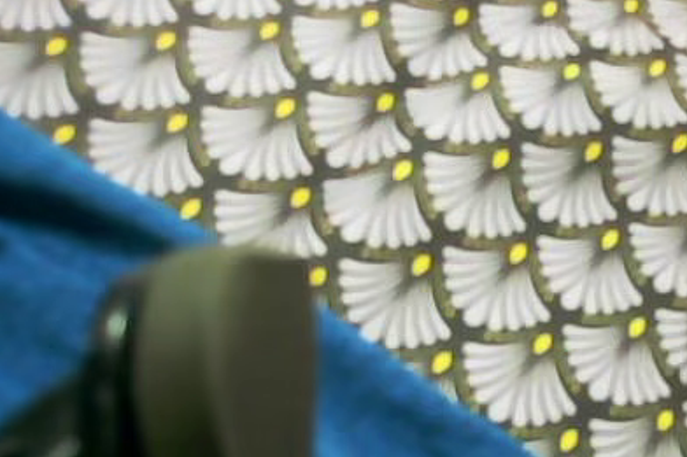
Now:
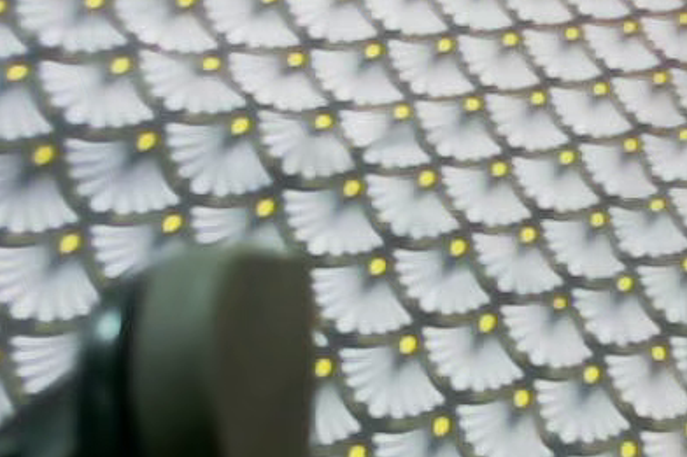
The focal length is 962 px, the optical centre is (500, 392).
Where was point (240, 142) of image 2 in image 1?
out of view
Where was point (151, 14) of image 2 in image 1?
[680, 19]
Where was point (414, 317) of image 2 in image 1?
out of view
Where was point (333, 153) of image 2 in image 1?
out of view
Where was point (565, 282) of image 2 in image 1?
out of view
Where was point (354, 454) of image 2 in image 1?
out of view
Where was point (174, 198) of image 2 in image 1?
out of view
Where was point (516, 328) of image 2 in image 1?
out of view
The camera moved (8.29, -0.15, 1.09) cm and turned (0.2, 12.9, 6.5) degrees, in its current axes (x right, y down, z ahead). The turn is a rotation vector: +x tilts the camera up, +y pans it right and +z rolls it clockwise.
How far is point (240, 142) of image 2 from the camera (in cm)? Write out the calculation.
Same point in image 1: out of view, so can't triangulate
Estimated depth ≈ 29.1 cm
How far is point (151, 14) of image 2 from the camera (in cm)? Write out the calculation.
Same point in image 1: (680, 19)
Lens distortion: small
Without the rotation = (680, 19) rotated by (-0.2, -12.9, -6.5) degrees = (419, 22)
Disparity in x = 419 - 151 = 268 px
Pixels from centre = 419 - 500 = -81 px
Depth = (focal length · move right - pixels from centre · move ahead) / disparity = (962 · 8.29 - (-81) · 1.09) / 268 = (7974.98 - (-88.29)) / 268 = 8063.27 / 268 = 30.1 cm
